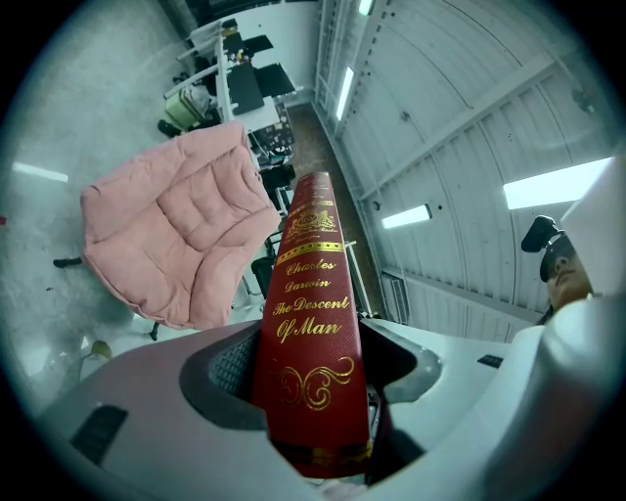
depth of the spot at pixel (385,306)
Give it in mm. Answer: approximately 3803 millimetres
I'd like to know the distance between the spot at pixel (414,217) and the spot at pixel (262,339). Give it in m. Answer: approximately 2.259 metres
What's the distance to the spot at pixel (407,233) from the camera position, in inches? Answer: approximately 102.3 inches
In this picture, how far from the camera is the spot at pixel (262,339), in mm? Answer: approximately 86 millimetres
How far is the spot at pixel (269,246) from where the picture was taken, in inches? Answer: approximately 131.2 inches
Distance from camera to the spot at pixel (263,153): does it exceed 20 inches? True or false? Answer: true
